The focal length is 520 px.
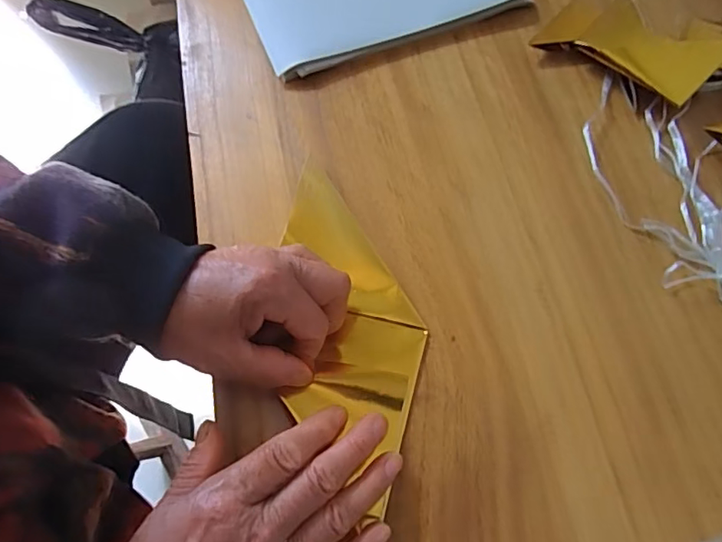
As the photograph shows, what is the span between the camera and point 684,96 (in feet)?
1.191

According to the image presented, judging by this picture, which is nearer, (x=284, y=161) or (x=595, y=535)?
(x=595, y=535)

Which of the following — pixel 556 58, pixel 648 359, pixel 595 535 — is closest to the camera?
pixel 595 535

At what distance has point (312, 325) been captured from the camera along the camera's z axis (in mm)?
296

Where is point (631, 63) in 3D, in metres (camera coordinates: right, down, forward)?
(0.204, -0.157, 0.380)

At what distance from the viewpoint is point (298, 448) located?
266 millimetres

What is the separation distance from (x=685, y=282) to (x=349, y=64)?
0.291 m

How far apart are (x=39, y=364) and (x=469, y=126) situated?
351mm

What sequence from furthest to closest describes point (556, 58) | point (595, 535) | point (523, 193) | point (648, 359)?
point (556, 58)
point (523, 193)
point (648, 359)
point (595, 535)

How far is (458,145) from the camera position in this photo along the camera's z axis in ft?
1.257

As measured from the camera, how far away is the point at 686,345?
1.013 ft

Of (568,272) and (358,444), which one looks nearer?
(358,444)

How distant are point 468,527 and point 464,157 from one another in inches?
9.71

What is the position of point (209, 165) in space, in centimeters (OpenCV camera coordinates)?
(-10.5, -7.4, 38.7)

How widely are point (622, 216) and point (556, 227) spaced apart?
0.158 ft

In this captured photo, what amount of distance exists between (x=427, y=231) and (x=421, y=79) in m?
0.130

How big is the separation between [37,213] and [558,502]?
30.6 cm

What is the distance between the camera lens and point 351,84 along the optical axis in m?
0.410

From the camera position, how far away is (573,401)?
29.9 cm

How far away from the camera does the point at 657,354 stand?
30.8 centimetres

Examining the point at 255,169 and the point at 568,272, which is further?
the point at 255,169

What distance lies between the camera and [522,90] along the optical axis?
399 mm

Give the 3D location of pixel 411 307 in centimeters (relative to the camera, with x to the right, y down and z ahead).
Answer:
(3.3, 2.3, 32.9)
